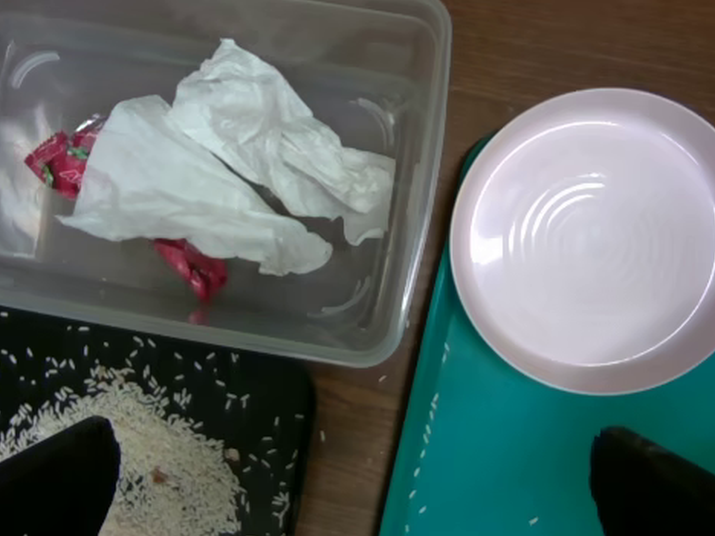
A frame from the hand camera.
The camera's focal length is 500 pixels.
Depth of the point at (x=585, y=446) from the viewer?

Roughly 319 mm.

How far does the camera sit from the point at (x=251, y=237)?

Roughly 302 mm.

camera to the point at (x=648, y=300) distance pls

Roughly 318 mm.

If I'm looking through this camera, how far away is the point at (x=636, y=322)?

Roughly 318 mm.

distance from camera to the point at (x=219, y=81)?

Roughly 309 mm.

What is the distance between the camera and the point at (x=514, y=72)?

Roughly 342 mm.

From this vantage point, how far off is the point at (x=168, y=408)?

Roughly 331 mm.

